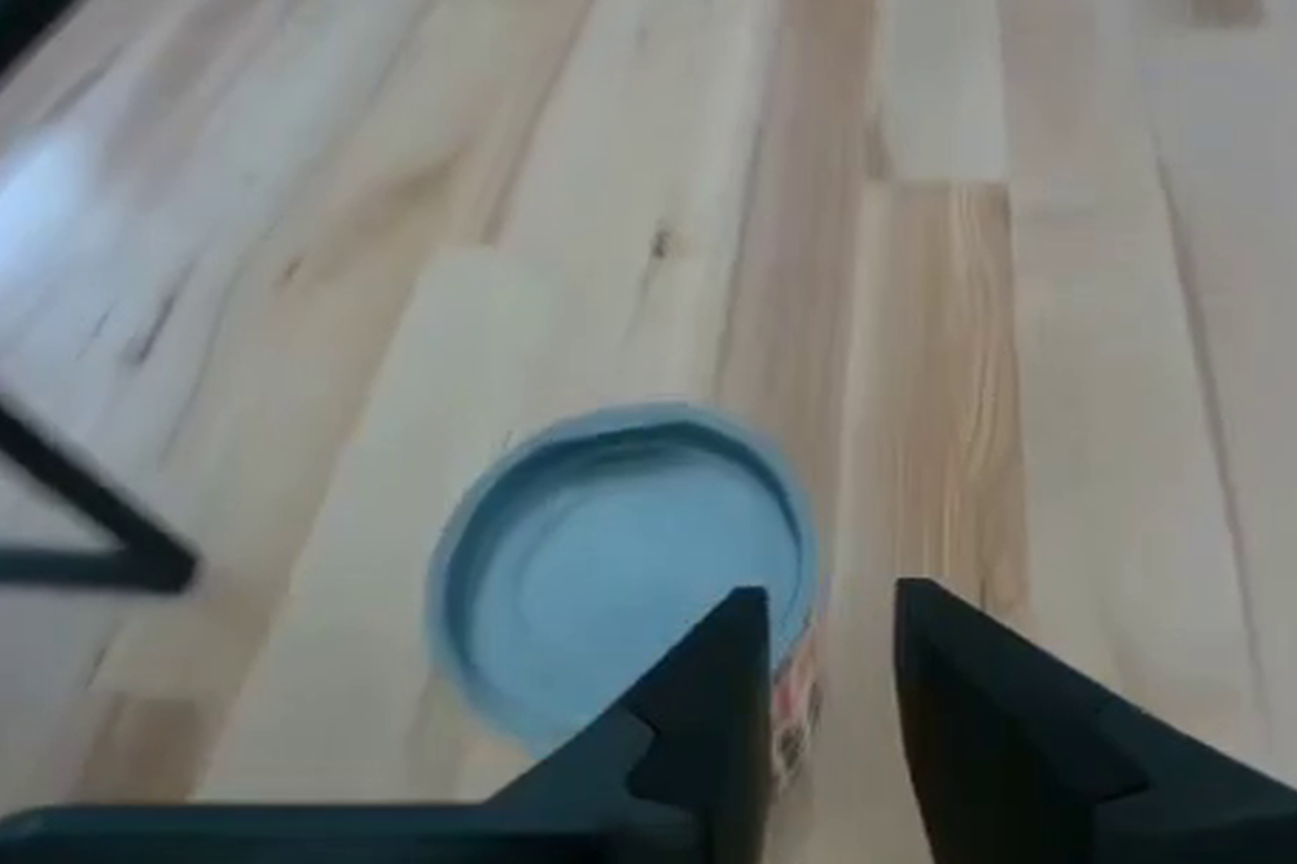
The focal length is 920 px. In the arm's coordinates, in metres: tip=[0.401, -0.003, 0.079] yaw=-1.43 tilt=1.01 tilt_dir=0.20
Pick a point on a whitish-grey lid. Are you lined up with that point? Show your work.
Whitish-grey lid: at (635, 514)
Where the gripper would land if lowered vertically: (838, 828)
Error right in the image ≈ -0.032 m
Error up in the image ≈ 0.039 m
Image right, in the arm's axes = (cos(yaw), sin(yaw)) = (cos(-1.43), sin(-1.43)) = (0.140, -0.990)
Image up, in the arm's axes = (-sin(yaw), cos(yaw)) = (0.990, 0.140)
Move = error right × image right + error up × image up = -0.032 × (0.140, -0.990) + 0.039 × (0.990, 0.140) = (0.034, 0.037) m
New position = tip + move = (0.401, -0.003) + (0.034, 0.037) = (0.435, 0.034) m
Length of the move = √(0.034² + 0.037²) = 0.050 m
Lined up (within 0.02 m)? 0.050 ≥ 0.02, so no
